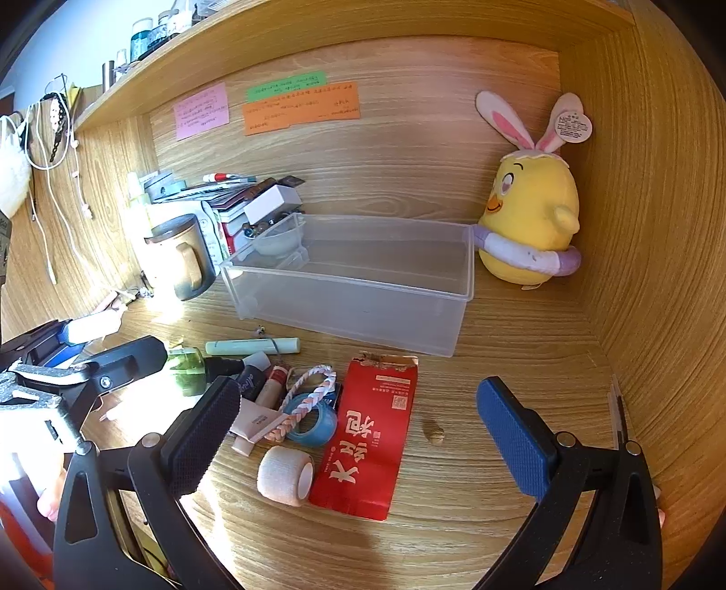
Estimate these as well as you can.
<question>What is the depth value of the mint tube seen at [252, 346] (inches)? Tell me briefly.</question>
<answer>Roughly 10.6 inches from the viewpoint.</answer>
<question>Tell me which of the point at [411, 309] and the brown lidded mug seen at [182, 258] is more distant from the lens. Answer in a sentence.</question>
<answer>The brown lidded mug seen at [182, 258] is the more distant one.</answer>
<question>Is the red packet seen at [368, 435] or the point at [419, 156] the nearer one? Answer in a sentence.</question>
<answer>The closer one is the red packet seen at [368, 435].</answer>
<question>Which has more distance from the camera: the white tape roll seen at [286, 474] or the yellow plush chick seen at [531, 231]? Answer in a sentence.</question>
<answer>The yellow plush chick is the more distant one.</answer>
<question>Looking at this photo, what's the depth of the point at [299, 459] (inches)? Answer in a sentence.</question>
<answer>The depth is 6.1 inches.</answer>
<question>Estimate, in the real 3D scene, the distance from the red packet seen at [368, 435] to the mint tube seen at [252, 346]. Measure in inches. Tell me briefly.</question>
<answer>Roughly 5.9 inches.</answer>
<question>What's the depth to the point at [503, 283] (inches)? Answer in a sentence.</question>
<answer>I'd say 13.5 inches.</answer>
